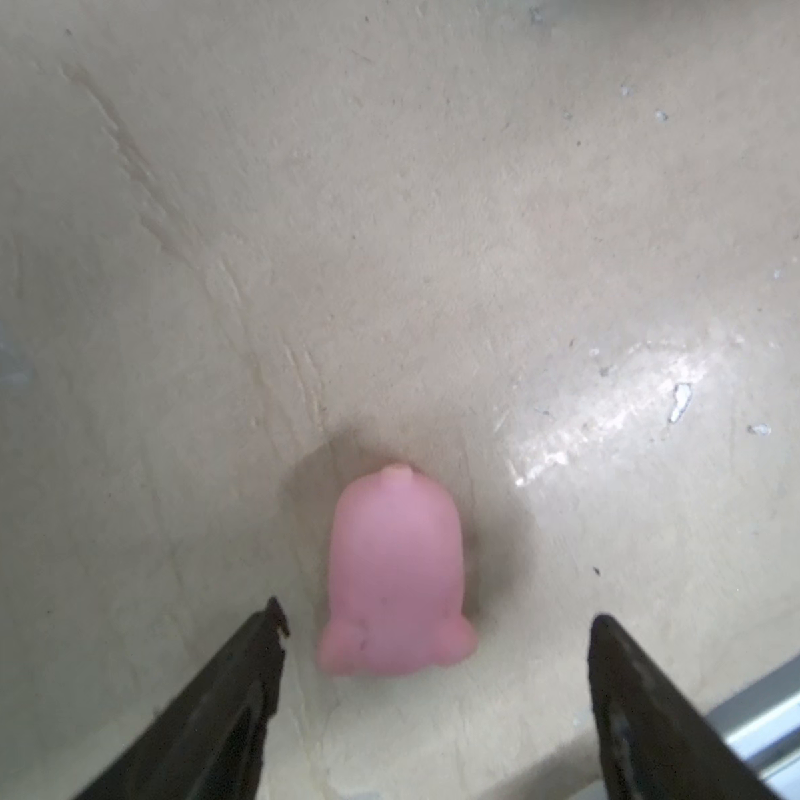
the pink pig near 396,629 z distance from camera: 0.09 m.
